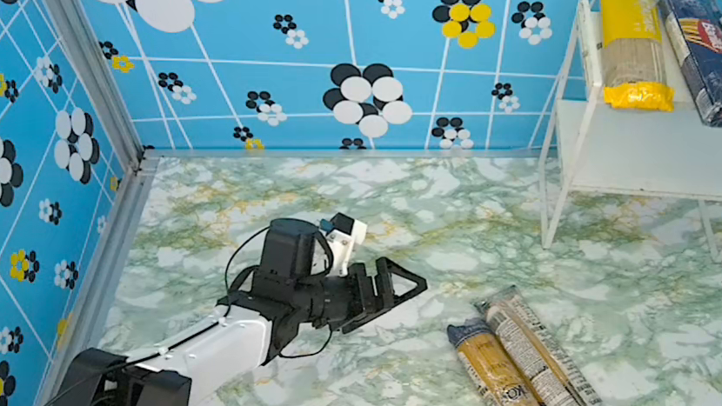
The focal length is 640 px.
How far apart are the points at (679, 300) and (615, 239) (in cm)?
14.4
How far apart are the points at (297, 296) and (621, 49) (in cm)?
53.2
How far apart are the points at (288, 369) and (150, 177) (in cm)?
49.3
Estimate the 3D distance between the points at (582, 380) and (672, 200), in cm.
42.5
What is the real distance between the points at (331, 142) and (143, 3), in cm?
40.7
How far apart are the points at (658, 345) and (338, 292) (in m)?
0.511
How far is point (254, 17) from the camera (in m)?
1.051
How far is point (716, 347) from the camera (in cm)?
97.0
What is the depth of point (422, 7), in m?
1.034
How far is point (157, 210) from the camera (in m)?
1.142
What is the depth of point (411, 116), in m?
1.215
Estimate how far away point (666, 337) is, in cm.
98.5
